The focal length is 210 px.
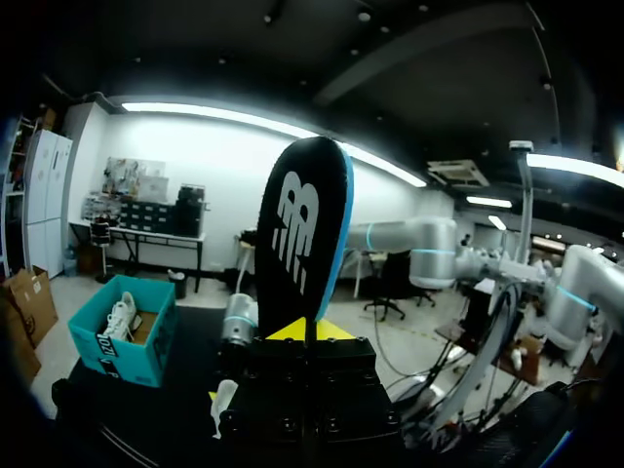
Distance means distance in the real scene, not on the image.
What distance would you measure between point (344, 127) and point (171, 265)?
3621 millimetres

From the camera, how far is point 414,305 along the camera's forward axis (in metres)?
3.342

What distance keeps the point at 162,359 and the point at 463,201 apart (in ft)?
21.197

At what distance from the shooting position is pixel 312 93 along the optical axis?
248.5cm

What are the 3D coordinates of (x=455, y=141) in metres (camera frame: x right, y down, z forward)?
(2.679, -1.829, 2.852)

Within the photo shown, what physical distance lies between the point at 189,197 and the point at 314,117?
222.8cm

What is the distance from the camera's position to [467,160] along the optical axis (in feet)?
7.854

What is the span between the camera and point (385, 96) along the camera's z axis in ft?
7.940

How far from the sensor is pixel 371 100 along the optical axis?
2.664 m

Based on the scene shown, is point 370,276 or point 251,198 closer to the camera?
point 251,198

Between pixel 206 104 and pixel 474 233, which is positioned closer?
pixel 206 104

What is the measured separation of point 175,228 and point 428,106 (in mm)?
3993

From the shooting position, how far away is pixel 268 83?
2468 mm

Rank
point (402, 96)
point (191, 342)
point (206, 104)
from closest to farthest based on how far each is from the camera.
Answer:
point (191, 342) → point (206, 104) → point (402, 96)

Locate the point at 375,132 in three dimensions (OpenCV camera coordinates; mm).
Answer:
(1195, -2035, 3401)

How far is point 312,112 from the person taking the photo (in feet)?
9.370

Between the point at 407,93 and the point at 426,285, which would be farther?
the point at 407,93

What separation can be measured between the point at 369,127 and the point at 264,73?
2.085 meters

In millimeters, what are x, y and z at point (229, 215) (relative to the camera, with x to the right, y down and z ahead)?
(-1239, -350, 2884)

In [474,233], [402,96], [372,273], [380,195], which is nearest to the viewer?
[402,96]

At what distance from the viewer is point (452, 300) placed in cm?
383.7

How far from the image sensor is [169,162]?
7.763 feet

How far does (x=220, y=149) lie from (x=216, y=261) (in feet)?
5.643
